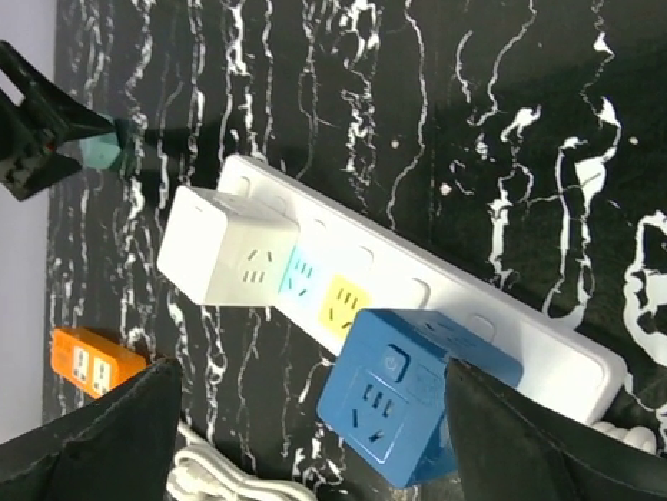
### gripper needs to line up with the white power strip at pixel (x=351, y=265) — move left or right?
right

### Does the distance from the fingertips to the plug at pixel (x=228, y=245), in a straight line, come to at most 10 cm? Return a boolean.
false

